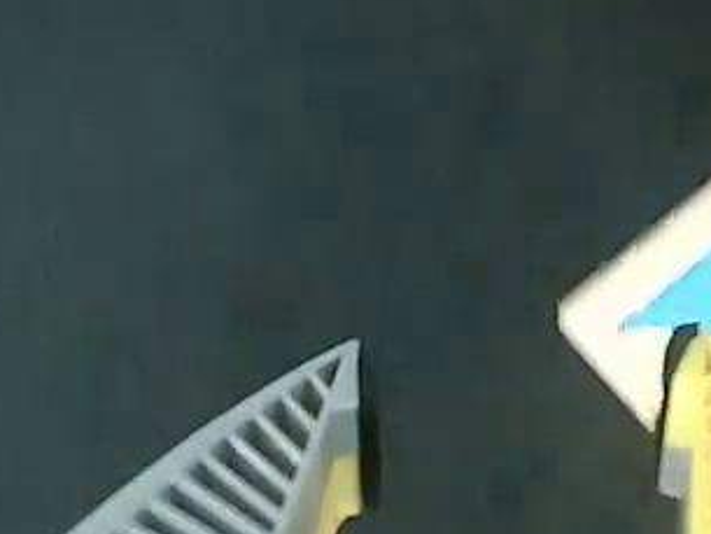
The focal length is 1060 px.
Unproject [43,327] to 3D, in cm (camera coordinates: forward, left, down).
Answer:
(27.9, 8.0, 1.5)

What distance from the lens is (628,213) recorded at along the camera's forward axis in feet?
0.762

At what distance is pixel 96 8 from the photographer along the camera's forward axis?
0.259 m

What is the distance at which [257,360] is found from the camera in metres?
0.264

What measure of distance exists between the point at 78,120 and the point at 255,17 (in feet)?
0.173

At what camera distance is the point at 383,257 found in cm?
25.0

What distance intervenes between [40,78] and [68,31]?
0.014 meters

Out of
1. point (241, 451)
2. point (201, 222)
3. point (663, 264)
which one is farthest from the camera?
point (201, 222)

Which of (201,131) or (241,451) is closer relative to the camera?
(241,451)

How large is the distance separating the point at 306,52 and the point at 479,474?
108mm

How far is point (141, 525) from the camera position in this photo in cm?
9.8

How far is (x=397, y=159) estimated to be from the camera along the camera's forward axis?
245mm

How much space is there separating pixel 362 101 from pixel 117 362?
0.304 ft

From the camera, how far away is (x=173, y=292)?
0.874ft

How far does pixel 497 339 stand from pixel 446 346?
0.012 metres

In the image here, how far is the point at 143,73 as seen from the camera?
259mm

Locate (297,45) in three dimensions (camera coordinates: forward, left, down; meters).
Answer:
(0.247, 0.014, -0.052)

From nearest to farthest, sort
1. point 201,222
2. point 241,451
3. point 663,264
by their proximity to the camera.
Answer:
point 241,451 < point 663,264 < point 201,222

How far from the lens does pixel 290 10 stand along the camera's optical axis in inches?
9.70

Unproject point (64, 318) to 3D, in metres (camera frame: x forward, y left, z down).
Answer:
(0.277, 0.074, 0.013)

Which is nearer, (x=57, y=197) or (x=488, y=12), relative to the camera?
(x=488, y=12)

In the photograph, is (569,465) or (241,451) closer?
(241,451)

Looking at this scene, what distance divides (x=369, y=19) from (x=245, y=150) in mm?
43
